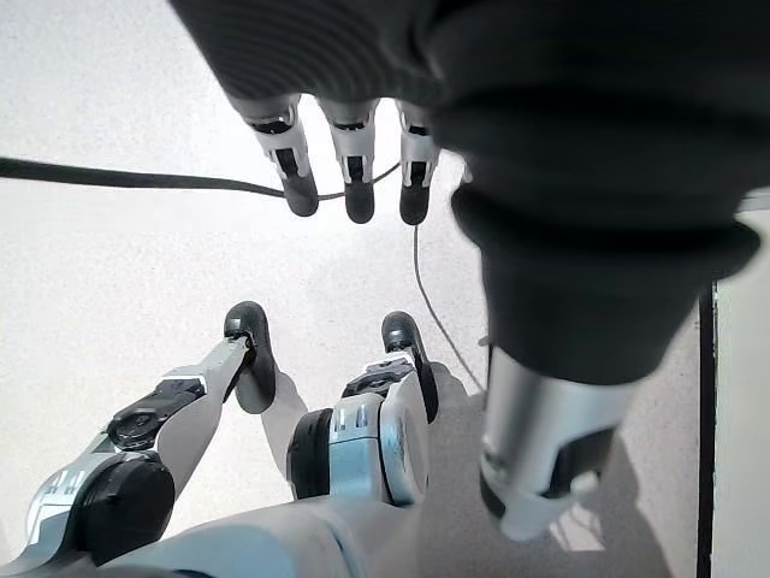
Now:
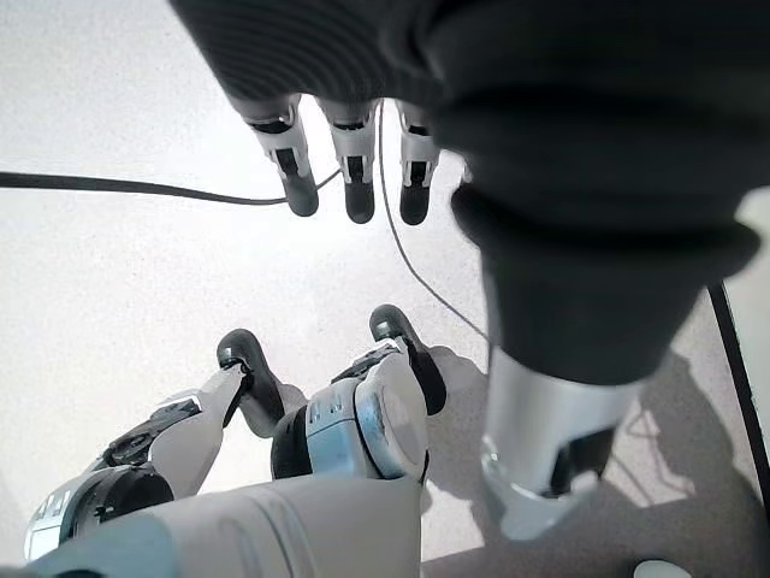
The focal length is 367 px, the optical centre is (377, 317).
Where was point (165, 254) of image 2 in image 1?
[187, 207]
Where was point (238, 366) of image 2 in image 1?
[243, 340]
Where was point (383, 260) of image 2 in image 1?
[406, 267]
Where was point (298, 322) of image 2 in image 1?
[309, 306]
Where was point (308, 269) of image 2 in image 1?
[331, 257]
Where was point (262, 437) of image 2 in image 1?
[250, 413]
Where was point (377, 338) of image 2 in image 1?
[388, 347]
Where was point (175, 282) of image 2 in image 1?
[191, 237]
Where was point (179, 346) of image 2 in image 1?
[182, 302]
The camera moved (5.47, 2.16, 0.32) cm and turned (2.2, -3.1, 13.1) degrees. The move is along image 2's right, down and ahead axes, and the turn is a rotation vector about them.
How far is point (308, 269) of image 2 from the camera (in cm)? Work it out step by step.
In image 1: (331, 257)
Lens distortion: small
Without the rotation = (331, 257) rotated by (-2.2, 3.1, -13.1) degrees = (340, 281)
Parallax in x = 340 - 308 = 32 px
Pixels from centre = 340 - 377 = -37 px
Depth = (focal length * move right - pixels from centre * move ahead) / parallax = (367 * 5.47 - (-37) * 0.32) / 32 = (2007.49 - (-11.84)) / 32 = 2019.33 / 32 = 63.1 cm
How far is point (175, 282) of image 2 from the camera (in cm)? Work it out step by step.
In image 1: (191, 237)
Lens distortion: small
Without the rotation = (191, 237) rotated by (-2.2, 3.1, -13.1) degrees = (205, 294)
Parallax in x = 205 - 175 = 30 px
Pixels from centre = 205 - 377 = -172 px
Depth = (focal length * move right - pixels from centre * move ahead) / parallax = (367 * 5.47 - (-172) * 0.32) / 30 = (2007.49 - (-55.04)) / 30 = 2062.53 / 30 = 68.8 cm
